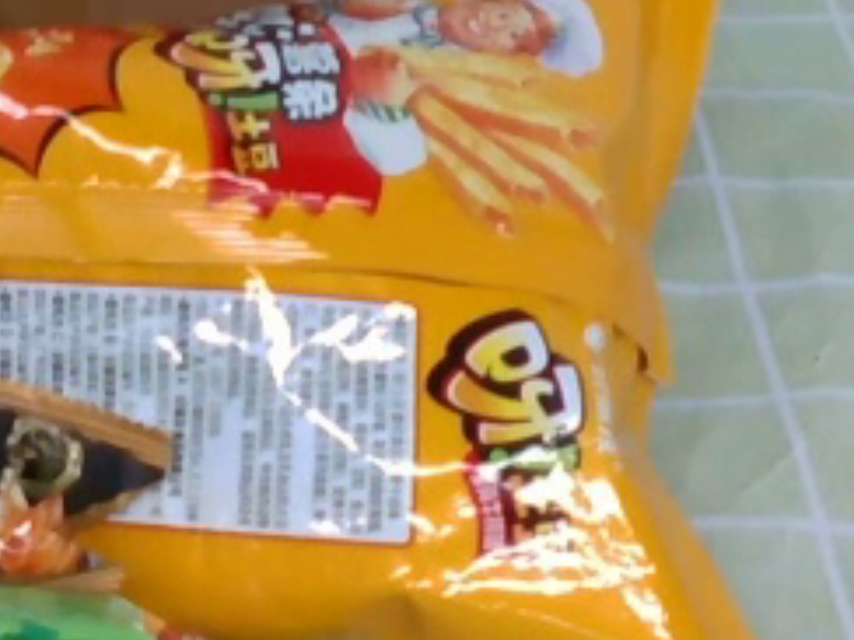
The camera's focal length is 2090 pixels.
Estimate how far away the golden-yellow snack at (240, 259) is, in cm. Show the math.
True size ≈ 12.4 cm
Edge pixels: (206, 637), (263, 10)
Size in the image = √((263 - 206)² + (637 - 10)²) = 630 px
Distance = focal length · true size / size in the image = 2090 · 12.4 / 630 = 41.1 cm
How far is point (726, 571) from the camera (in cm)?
43.5
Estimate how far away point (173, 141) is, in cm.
39.3
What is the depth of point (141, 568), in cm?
38.8
